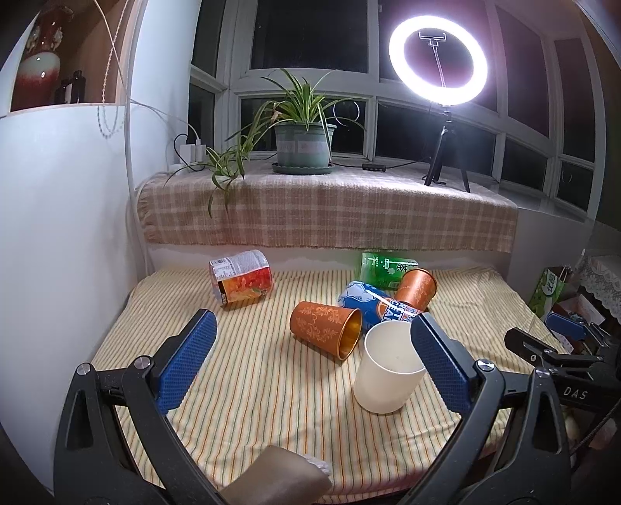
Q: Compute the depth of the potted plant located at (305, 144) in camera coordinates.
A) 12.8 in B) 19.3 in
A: B
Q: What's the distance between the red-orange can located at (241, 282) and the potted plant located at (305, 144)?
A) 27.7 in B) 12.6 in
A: B
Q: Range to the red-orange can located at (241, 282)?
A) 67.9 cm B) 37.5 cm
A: B
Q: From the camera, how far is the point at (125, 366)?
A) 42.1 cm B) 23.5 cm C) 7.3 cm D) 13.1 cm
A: B
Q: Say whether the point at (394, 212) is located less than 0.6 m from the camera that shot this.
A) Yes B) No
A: A
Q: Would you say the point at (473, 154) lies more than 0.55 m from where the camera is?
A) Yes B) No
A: A
